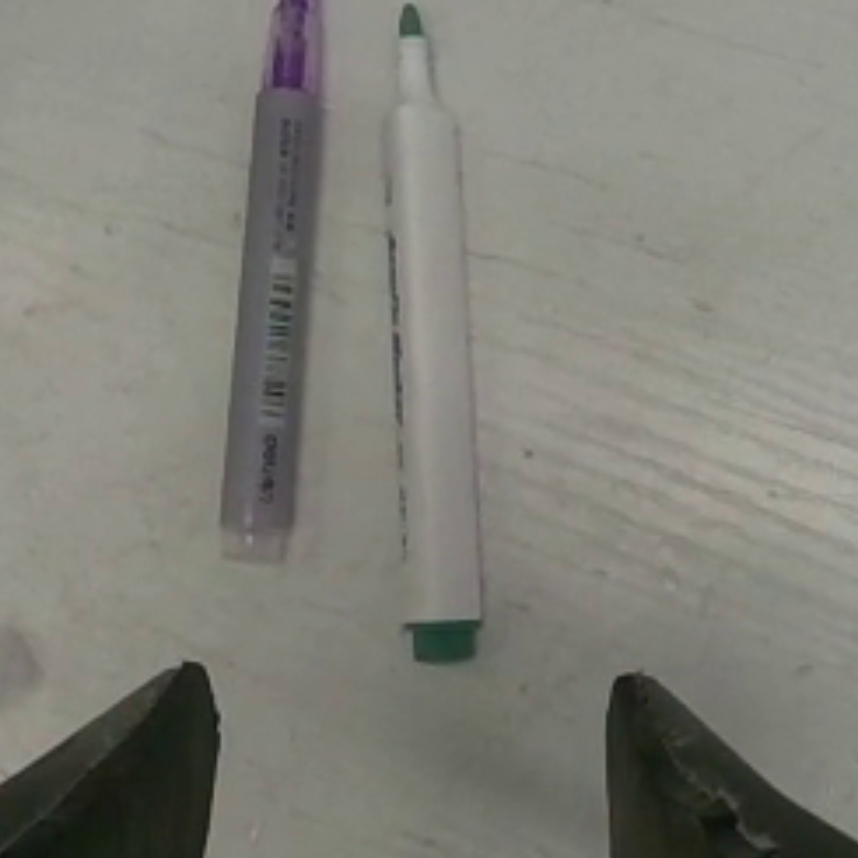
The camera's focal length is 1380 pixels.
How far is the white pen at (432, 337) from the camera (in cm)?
23.7
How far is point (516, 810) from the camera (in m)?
0.231
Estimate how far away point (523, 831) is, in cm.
23.1
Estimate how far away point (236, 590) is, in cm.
24.3
